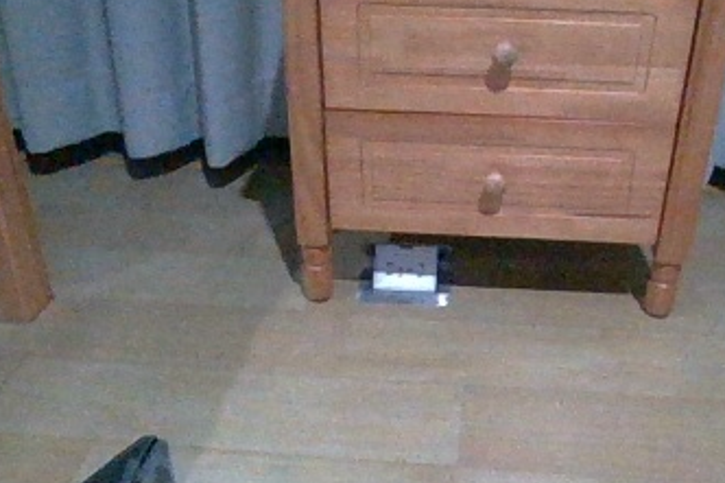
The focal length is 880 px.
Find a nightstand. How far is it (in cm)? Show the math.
Location: (509, 16)
Edges: (287, 59), (723, 79)
Size in the image = √((723 - 287)² + (79 - 59)²) = 436 px
Real size ≈ 43.2 cm
Depth = focal length · real size / size in the image = 880 · 43.2 / 436 = 87.2 cm
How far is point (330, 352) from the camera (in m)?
1.002
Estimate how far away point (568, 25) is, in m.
0.847
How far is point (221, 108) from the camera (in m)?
1.241
